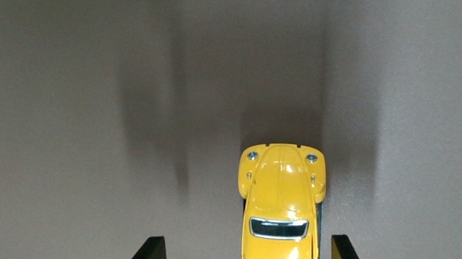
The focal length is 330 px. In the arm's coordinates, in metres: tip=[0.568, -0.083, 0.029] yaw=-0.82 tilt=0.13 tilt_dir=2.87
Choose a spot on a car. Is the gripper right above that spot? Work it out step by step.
Car: pixel (281, 246)
Where the gripper would land: (249, 243)
Gap right in the image ≈ 0.018 m
Gap up in the image ≈ 0.004 m
Image right, in the arm's axes = (cos(yaw), sin(yaw)) = (cos(-0.82), sin(-0.82)) = (0.682, -0.731)
Image up, in the arm's axes = (-sin(yaw), cos(yaw)) = (0.731, 0.682)
Move = gap right × image right + gap up × image up = 0.018 × (0.682, -0.731) + 0.004 × (0.731, 0.682) = (0.015, -0.010) m
Goal = tip + move = (0.568, -0.083) + (0.015, -0.010) = (0.583, -0.093) m
Length of the move = √(0.015² + (-0.010)²) = 0.018 m
Lined up (within 0.02 m)? 0.018 < 0.02, so yes
